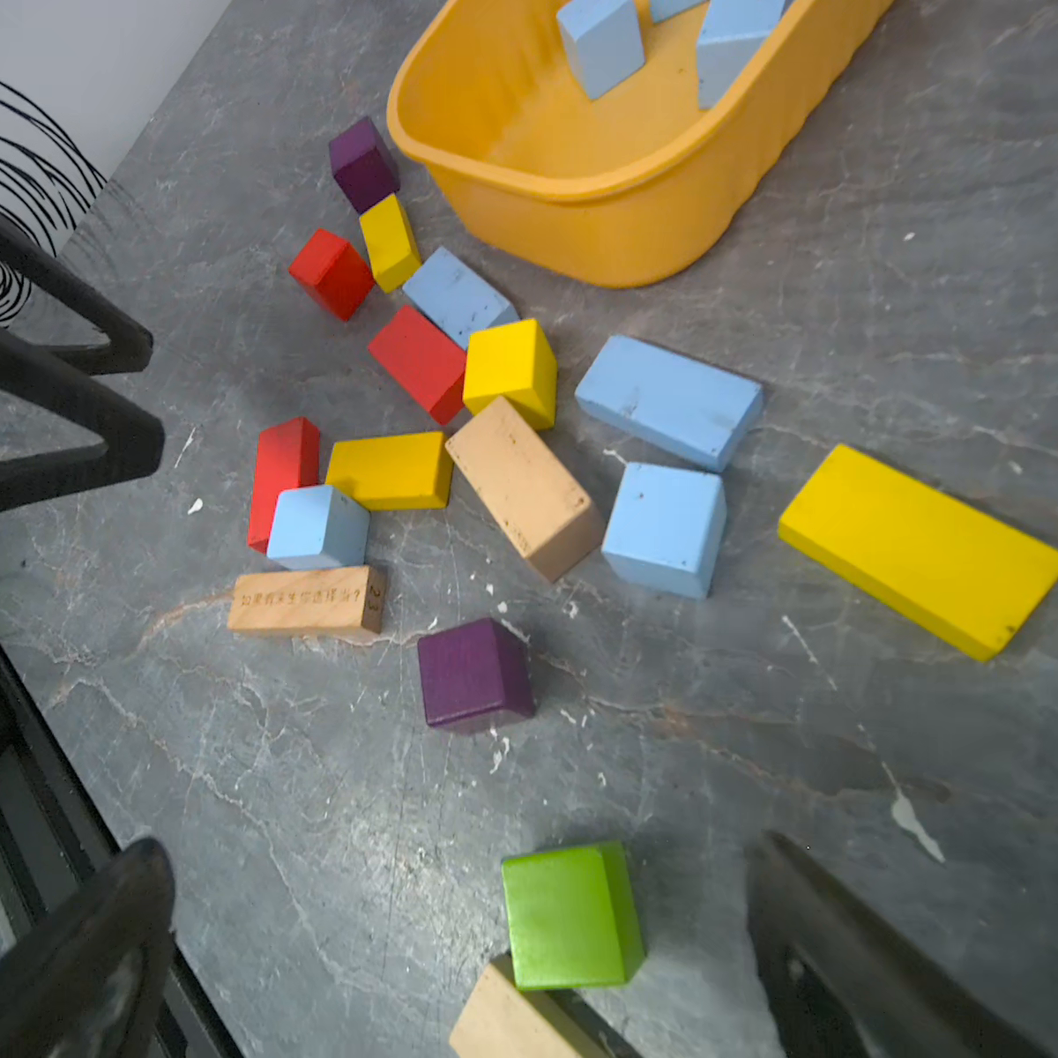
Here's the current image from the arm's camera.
checking depth order, the green block located at (x=577, y=945) or the purple cube located at (x=472, y=659) nearer the camera?
Answer:
green block
Determine the physical width of the yellow brick located at (x=965, y=575). (in mm) Digits only.
Answer:
32
Tell me the distance from the camera to the yellow brick located at (x=965, y=575). (in mm) Digits only.
Answer:
158
